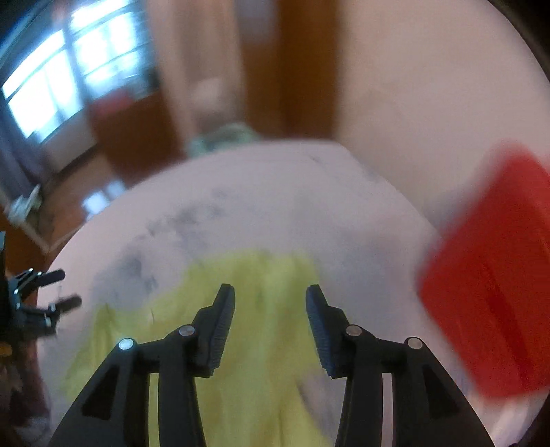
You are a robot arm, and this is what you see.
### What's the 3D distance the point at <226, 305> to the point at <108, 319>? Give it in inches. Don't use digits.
eleven inches

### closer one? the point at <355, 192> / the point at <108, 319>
the point at <108, 319>

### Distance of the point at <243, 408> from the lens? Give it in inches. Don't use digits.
seven inches

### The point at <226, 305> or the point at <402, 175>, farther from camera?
the point at <402, 175>

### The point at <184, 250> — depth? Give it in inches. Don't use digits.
twelve inches

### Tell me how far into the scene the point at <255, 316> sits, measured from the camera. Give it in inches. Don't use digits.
nine inches

